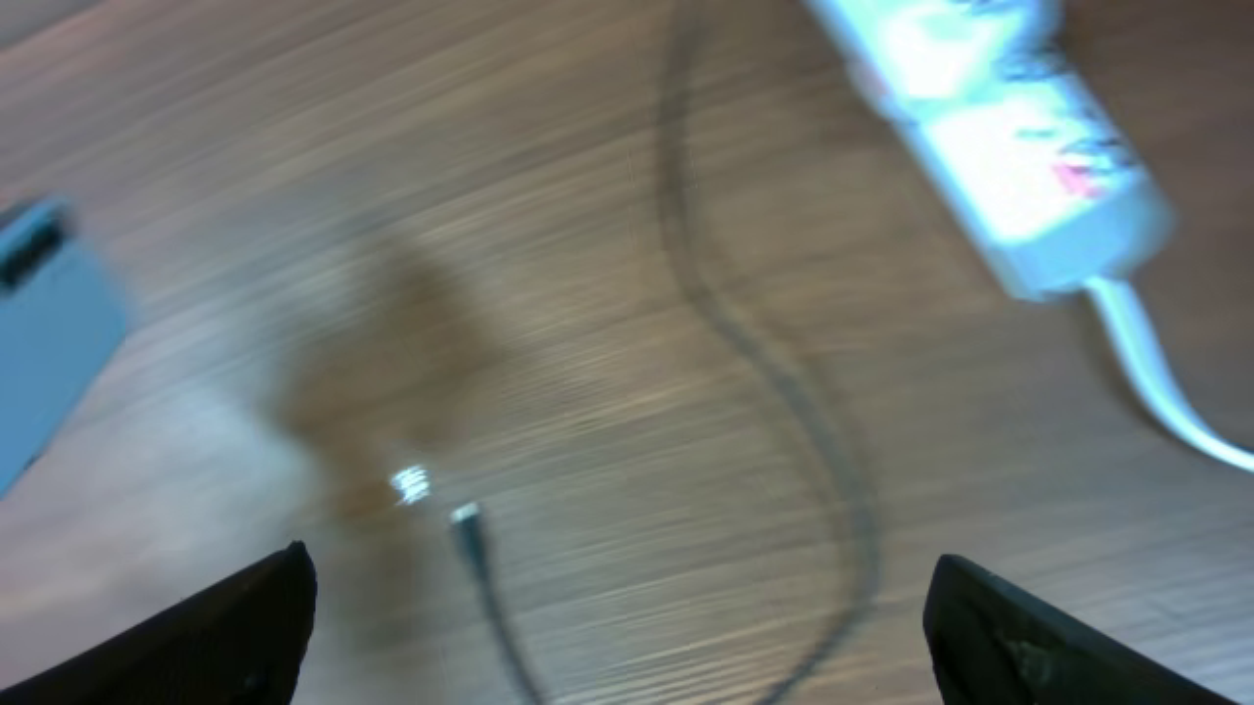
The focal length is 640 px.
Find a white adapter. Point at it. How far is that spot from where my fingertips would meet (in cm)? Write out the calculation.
Where the fingertips would meet: pixel (619, 584), depth ≈ 9.5 cm
White adapter: pixel (961, 71), depth ≈ 27.4 cm
Ahead = object depth − fingertip depth = 27.4 − 9.5 = 17.9 cm
Right of the fingertips ≈ 14.8 cm
Down from the fingertips ≈ -15.6 cm
Total distance = √(ahead² + right² + down²) = √(17.9² + 14.8² + (-15.6)²) = 28.0 cm
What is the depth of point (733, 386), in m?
0.333
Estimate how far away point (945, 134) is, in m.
0.304
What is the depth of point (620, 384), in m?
0.344
